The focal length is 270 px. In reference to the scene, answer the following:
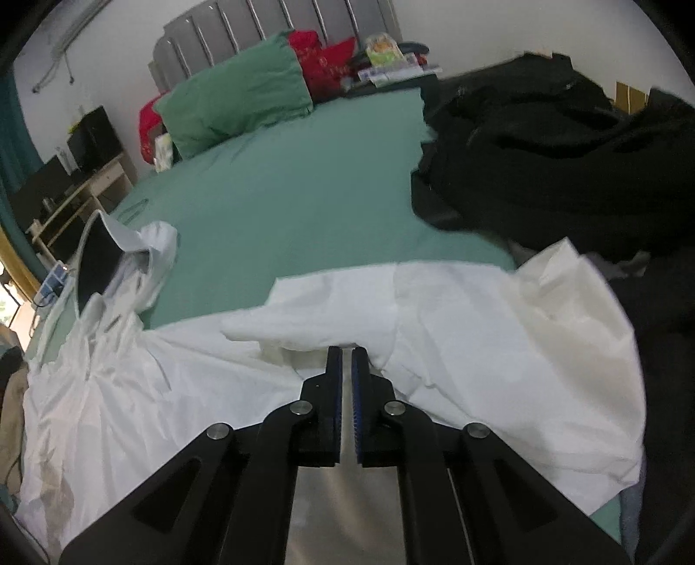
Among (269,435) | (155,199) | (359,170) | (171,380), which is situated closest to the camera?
(269,435)

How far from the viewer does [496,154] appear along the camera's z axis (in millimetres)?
157

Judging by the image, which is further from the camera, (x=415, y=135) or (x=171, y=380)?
(x=415, y=135)

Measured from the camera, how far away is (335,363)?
0.109 metres

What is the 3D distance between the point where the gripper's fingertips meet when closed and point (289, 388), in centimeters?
4.0

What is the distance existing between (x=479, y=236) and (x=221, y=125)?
987mm

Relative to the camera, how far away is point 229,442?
0.061m

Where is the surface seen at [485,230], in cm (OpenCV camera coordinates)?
(11.0, -4.6, 18.9)

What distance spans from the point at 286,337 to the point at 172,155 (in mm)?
1289

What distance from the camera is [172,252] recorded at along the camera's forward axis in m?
0.294

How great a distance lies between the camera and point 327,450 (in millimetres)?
65

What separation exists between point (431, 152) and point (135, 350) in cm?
35.1

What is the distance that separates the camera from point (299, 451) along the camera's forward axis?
0.211 feet

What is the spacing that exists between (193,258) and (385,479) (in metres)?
0.293

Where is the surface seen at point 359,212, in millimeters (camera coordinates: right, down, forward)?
(12, -72, 248)

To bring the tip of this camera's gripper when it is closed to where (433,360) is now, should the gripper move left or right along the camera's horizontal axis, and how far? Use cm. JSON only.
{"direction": "right", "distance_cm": 4.2}

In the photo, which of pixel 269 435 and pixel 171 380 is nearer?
pixel 269 435

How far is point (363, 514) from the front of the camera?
9.0 cm

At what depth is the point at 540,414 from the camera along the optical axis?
90mm

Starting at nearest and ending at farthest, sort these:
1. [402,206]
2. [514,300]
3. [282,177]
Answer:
1. [514,300]
2. [402,206]
3. [282,177]

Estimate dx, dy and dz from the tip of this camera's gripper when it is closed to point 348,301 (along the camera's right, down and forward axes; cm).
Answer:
(0.0, -2.9, 3.2)

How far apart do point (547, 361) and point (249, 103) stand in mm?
1005

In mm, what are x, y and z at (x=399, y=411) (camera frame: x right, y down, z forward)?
(16, 38, 76)

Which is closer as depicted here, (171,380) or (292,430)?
(292,430)

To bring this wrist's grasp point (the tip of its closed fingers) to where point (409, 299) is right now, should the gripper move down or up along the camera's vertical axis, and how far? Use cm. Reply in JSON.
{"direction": "up", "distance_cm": 3.0}

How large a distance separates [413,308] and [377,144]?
0.325m

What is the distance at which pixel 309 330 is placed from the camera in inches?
5.84
